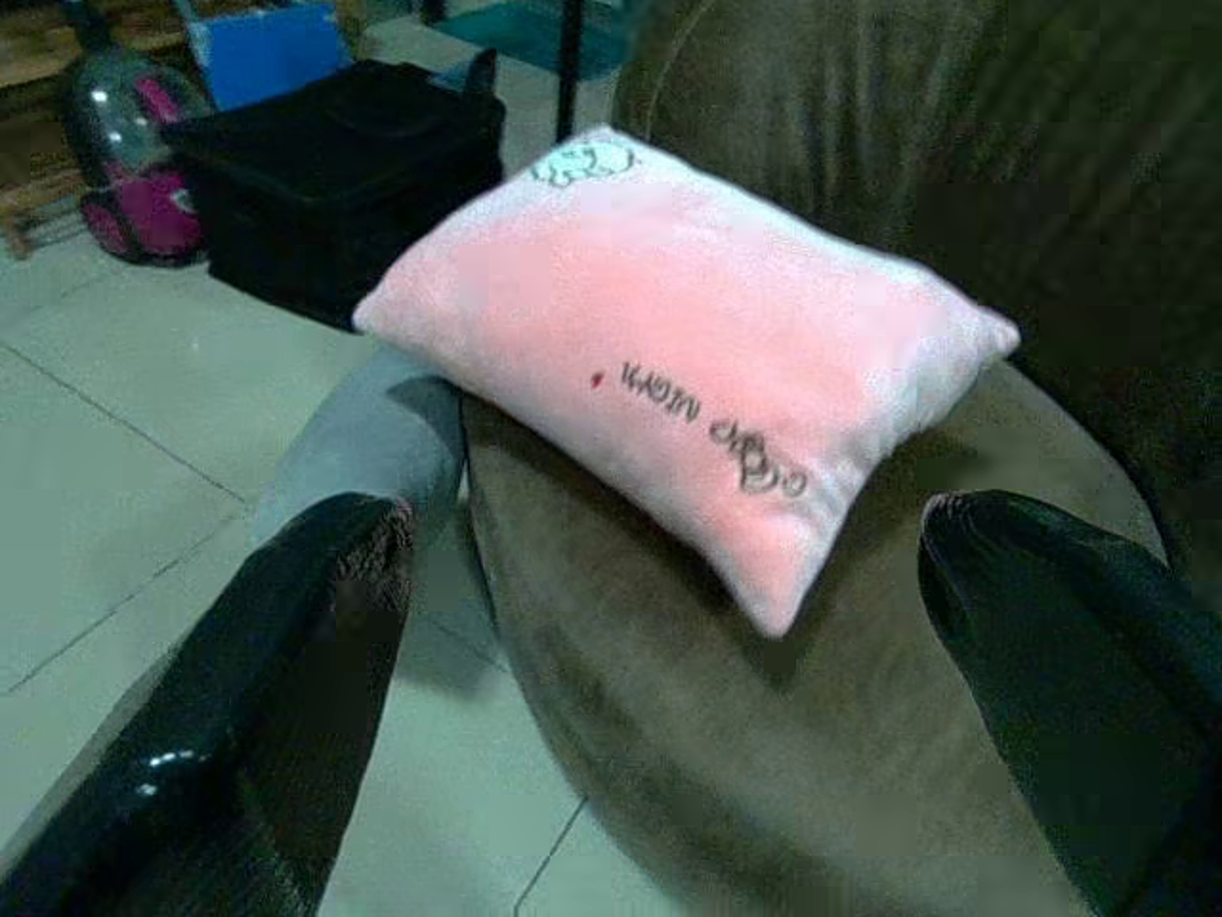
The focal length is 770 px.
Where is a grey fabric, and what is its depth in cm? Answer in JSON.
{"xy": [384, 438], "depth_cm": 63.4}
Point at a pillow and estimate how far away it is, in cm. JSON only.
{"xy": [728, 358], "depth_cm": 45.2}
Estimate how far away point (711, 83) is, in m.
0.756
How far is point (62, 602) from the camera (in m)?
0.862
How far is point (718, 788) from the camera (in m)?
0.475
